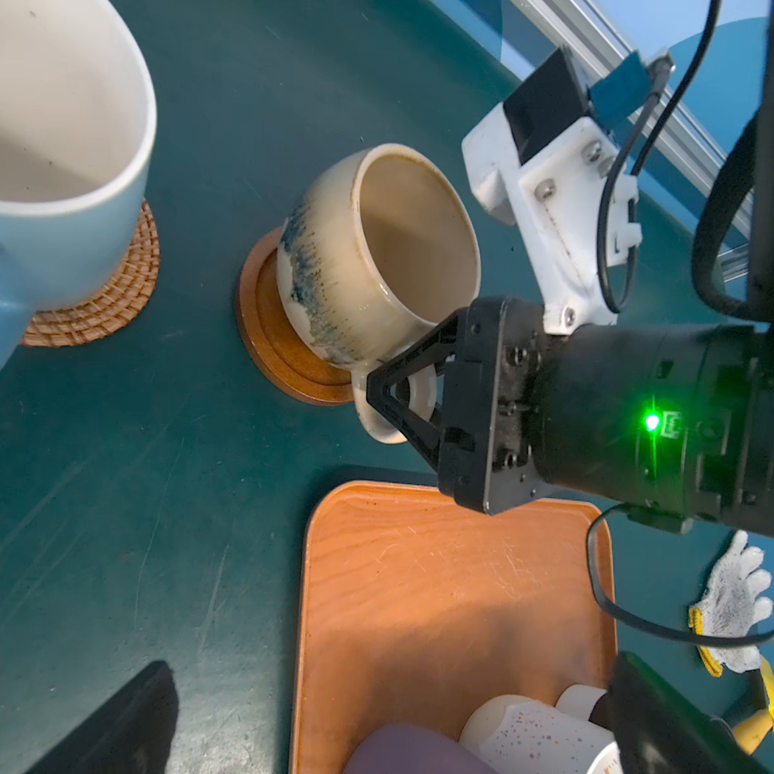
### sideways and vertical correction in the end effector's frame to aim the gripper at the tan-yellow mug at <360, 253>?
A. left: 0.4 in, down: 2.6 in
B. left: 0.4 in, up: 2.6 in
B. left: 0.4 in, up: 2.6 in

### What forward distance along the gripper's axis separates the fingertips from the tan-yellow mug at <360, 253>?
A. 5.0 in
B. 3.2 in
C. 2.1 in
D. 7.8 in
A. 5.0 in

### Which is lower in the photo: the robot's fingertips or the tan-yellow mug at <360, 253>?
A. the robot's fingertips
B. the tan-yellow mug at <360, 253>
A. the robot's fingertips

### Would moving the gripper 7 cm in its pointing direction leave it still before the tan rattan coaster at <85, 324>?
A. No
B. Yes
B. Yes

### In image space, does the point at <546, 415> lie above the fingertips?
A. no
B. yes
B. yes

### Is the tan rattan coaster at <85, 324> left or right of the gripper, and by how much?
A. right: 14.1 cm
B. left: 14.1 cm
B. left: 14.1 cm

